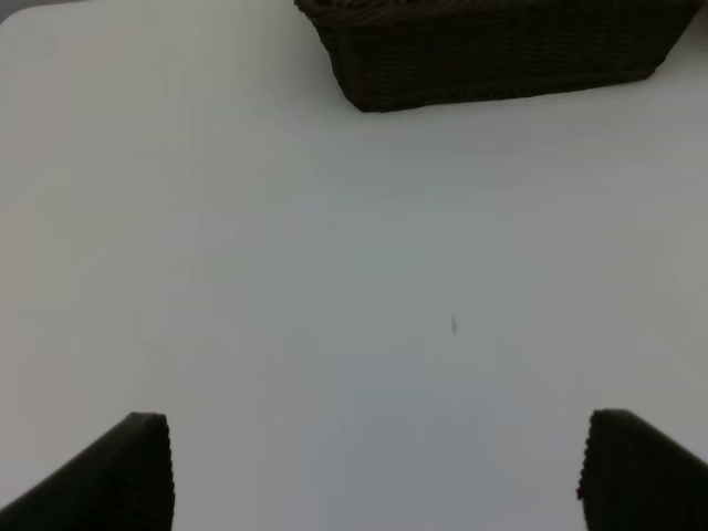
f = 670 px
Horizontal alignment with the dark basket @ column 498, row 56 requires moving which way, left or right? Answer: right
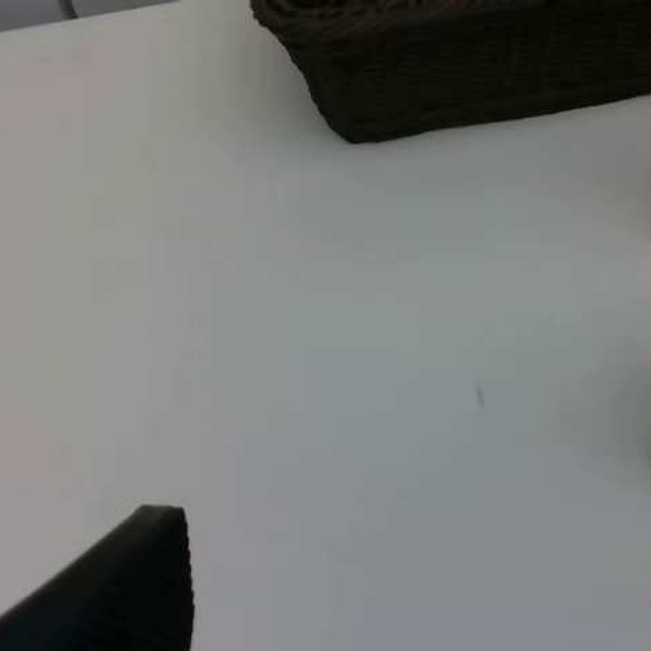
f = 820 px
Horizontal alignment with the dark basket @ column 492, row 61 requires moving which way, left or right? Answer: right
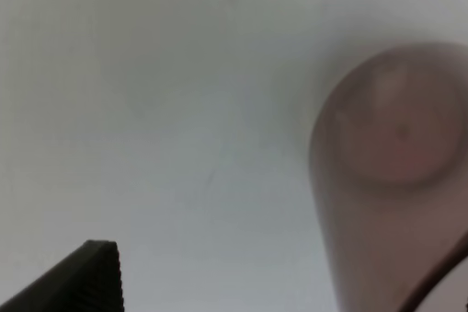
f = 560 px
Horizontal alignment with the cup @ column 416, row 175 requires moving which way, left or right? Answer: right
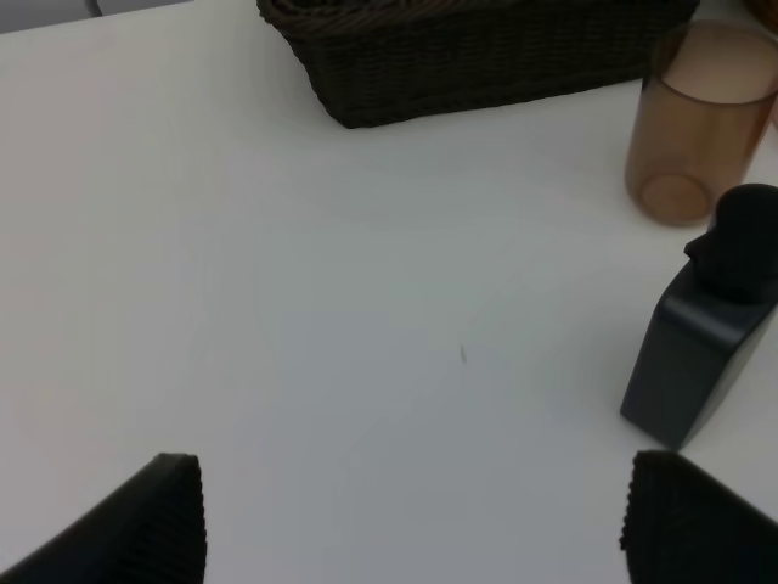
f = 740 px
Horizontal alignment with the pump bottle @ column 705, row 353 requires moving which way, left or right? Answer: right
